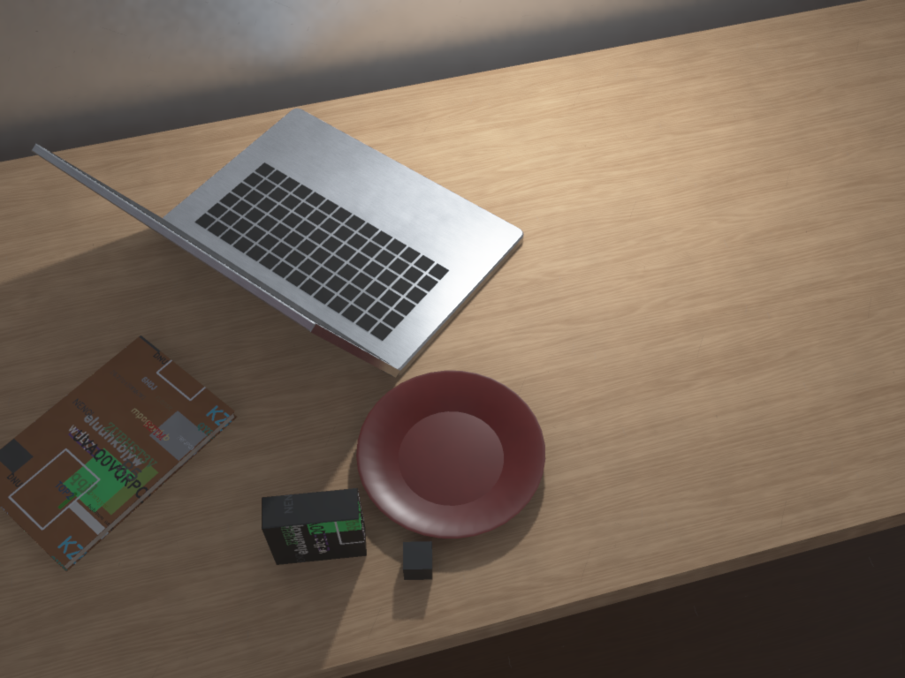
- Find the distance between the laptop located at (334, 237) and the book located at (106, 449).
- about 321 mm
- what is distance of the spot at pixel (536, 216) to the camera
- about 1086 mm
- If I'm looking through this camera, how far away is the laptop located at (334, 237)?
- about 1054 mm
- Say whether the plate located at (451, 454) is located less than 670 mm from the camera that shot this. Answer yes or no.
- no
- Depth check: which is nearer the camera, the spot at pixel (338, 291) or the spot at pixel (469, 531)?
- the spot at pixel (469, 531)
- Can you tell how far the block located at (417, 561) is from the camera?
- about 835 mm
